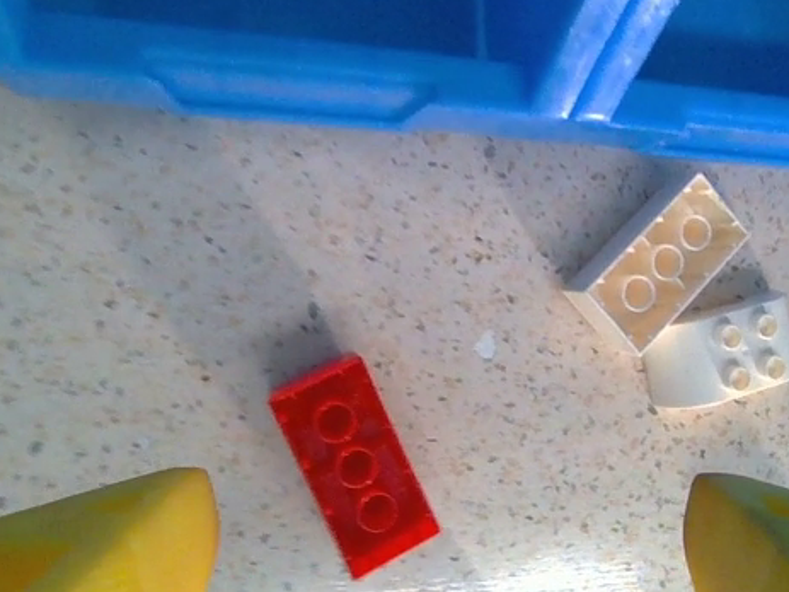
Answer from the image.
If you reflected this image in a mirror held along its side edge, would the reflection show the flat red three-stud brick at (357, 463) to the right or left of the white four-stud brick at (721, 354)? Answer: right
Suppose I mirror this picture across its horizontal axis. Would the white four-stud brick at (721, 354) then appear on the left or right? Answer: right
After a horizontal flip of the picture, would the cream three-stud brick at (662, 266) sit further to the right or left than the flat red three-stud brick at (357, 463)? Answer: left
